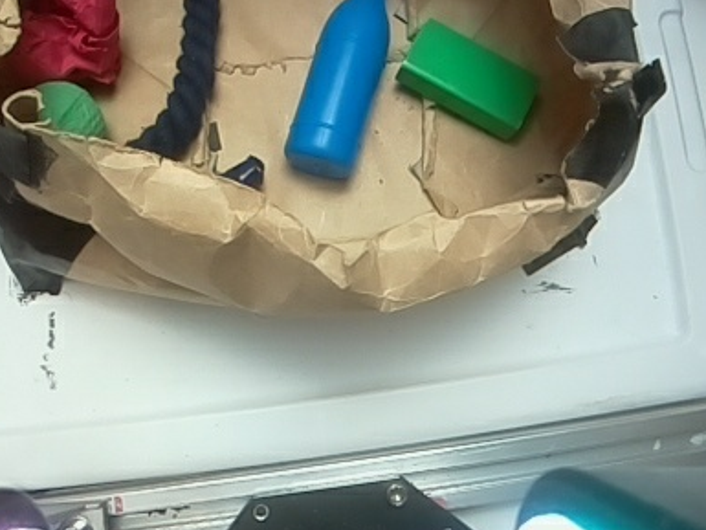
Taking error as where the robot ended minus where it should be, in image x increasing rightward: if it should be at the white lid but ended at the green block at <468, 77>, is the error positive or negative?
positive
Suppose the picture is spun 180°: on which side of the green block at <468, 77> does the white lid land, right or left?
right
